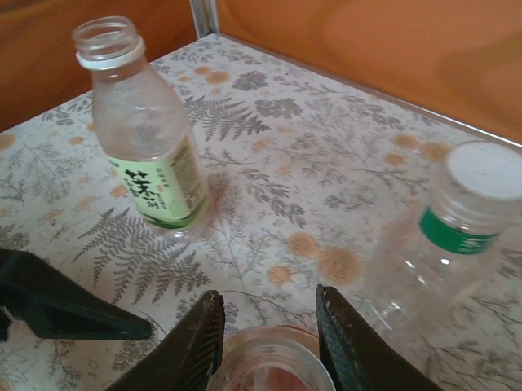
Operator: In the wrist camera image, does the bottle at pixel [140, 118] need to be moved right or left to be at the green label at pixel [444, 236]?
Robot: Right.
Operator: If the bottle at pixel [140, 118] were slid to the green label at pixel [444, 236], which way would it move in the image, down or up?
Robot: Down.
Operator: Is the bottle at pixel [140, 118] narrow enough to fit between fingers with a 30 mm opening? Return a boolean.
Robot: False
